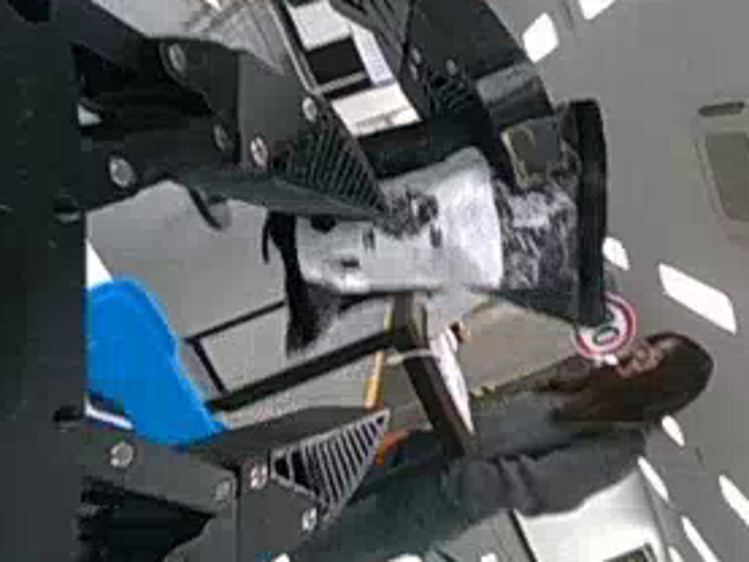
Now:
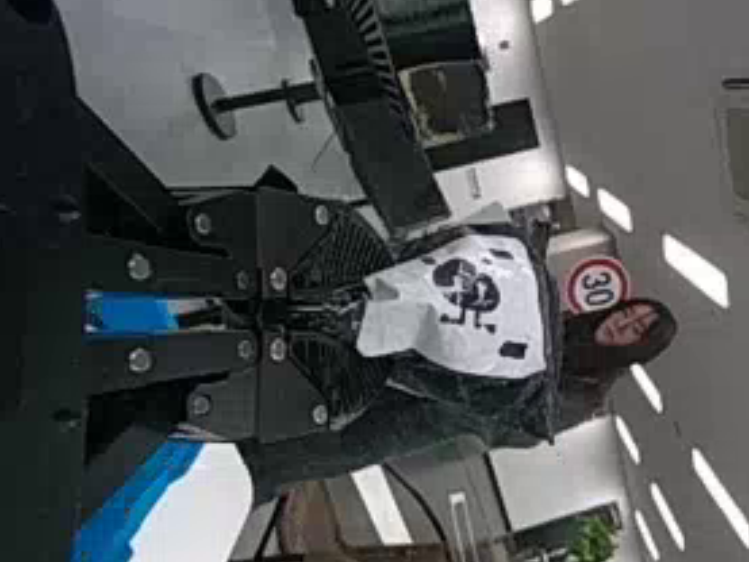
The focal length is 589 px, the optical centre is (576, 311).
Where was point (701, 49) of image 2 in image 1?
[672, 83]
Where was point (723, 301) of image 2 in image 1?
[730, 324]
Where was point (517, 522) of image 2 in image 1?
out of view
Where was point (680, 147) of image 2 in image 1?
[664, 178]
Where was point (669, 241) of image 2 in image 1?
[665, 270]
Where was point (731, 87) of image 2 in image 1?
[707, 114]
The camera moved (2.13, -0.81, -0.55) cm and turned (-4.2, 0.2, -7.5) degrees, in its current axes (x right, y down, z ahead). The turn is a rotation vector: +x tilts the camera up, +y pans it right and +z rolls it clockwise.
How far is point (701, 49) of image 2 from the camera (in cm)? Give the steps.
Same point in image 1: (672, 83)
Lens distortion: small
With the camera's turn undone = (672, 83) rotated by (4.2, -0.2, 7.5) degrees = (706, 47)
Parallax in x = 706 - 701 = 5 px, too small to triangulate
Depth by eye ≈ 365.0 cm
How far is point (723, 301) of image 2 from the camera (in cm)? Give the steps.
Same point in image 1: (730, 324)
Lens distortion: small
With the camera's turn undone = (730, 324) rotated by (4.2, -0.2, 7.5) degrees = (728, 301)
Parallax in x = 728 - 723 = 5 px, too small to triangulate
Depth by eye ≈ 422.9 cm
